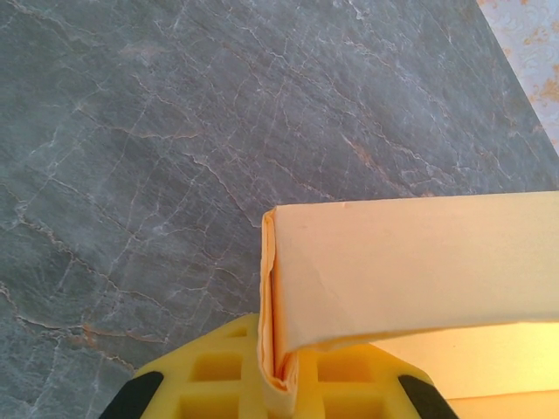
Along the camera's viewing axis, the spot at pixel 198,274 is 18.1 centimeters out.
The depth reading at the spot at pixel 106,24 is 17.6 centimeters.
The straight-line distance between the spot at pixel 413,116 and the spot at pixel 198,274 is 23.5 centimeters.
